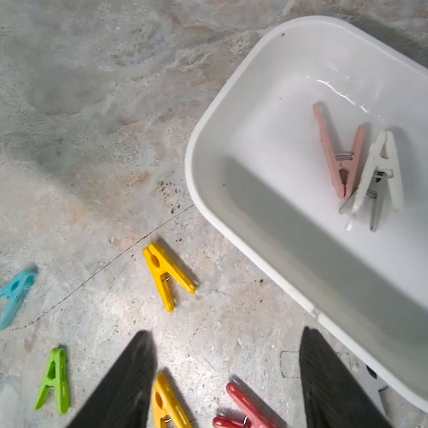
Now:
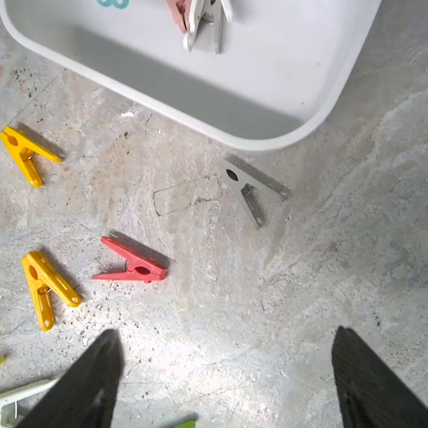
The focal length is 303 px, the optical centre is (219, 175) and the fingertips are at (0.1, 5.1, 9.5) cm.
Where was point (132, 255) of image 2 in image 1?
[254, 414]
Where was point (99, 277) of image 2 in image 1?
[219, 425]
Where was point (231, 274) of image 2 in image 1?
out of view
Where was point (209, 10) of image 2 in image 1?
[375, 188]
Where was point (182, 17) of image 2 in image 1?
[343, 185]
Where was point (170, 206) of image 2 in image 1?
[296, 371]
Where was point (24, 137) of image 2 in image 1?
[164, 258]
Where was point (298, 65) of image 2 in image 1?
out of view
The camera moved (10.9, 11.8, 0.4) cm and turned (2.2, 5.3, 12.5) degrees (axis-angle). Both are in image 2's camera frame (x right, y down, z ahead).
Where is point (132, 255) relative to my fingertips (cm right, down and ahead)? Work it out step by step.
Match in image 1: (254, 414)
Lens distortion: small
Without the rotation = (254, 414) rotated by (-2.2, -5.3, -12.5) degrees = (280, 419)
Shift in y = 419 − 255 = 164 px
Pixels from centre = 419 − 175 = 244 px
Depth = (focal length × move down − pixels from centre × move ahead) / shift = (303 × 11.8 − 244 × 0.4) / 164 = (3575.4 − 97.6) / 164 = 3477.8 / 164 = 21.2 cm
Right of the camera ≈ -6.1 cm
Down from the camera ≈ 5.3 cm
From the fingertips = (right, down, depth) − fingertips = (-6.1, 5.3, 21.2) − (0.1, 5.1, 9.5) = (-6.2, 0.2, 11.7) cm
Is that point where the fingertips would close? no
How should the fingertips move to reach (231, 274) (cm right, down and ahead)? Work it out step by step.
Match in image 1: out of view, so can't triangulate
Depth ≈ 22.5 cm
Right of the camera ≈ 0.9 cm
Down from the camera ≈ 6.9 cm
From the fingertips = (right, down, depth) − fingertips = (0.9, 6.9, 22.5) − (0.1, 5.1, 9.5) = (0.8, 1.8, 13.0) cm
Is that point where the fingertips would close? no
